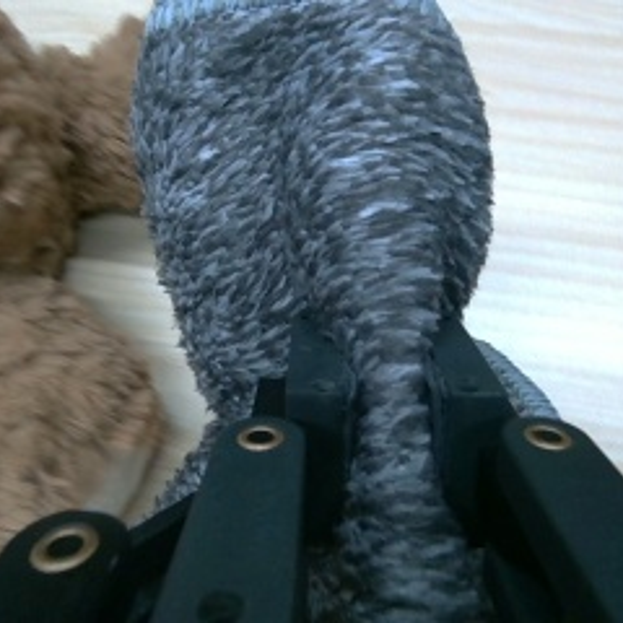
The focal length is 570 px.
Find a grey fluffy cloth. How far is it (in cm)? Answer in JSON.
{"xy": [312, 136], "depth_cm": 9.0}
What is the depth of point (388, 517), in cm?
7.8
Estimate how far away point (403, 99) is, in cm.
8.8
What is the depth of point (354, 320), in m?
0.09
